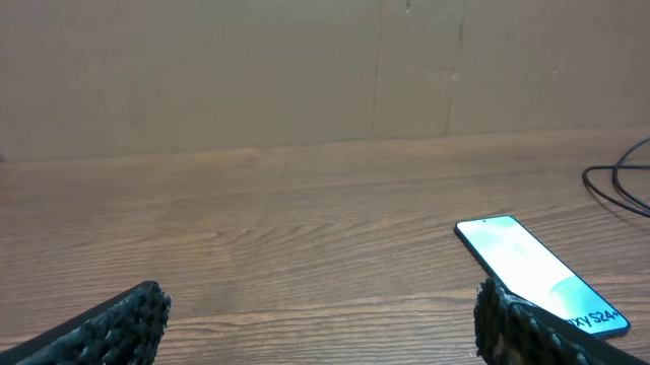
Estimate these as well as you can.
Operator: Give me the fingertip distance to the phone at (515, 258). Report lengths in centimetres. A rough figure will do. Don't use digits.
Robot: thirty-one centimetres
